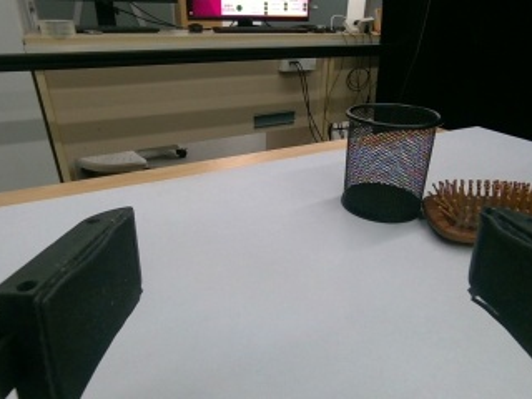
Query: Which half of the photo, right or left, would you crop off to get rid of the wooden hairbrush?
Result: Right.
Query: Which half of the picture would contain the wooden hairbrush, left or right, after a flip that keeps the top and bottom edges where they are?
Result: Left.
